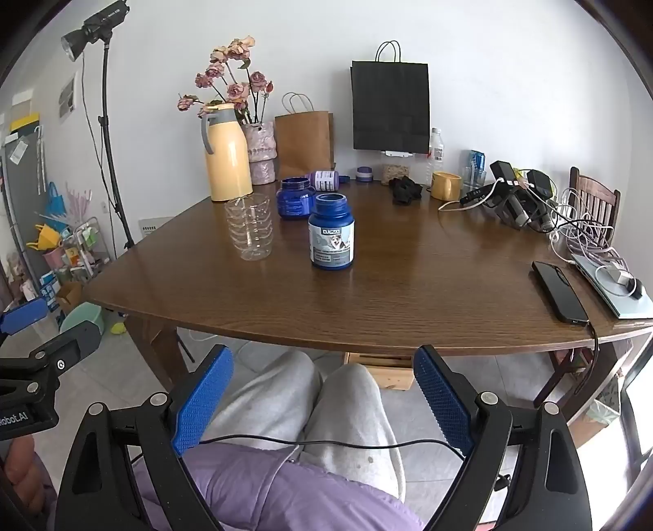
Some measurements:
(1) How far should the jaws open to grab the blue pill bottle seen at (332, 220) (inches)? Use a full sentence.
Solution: The blue pill bottle seen at (332, 220) is approximately 2.4 inches in width.
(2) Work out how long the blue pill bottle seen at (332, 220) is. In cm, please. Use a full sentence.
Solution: End to end, the blue pill bottle seen at (332, 220) spans about 10.7 centimetres.
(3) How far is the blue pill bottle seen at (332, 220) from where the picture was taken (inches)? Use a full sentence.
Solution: The blue pill bottle seen at (332, 220) lies at roughly 12.6 inches from the camera.
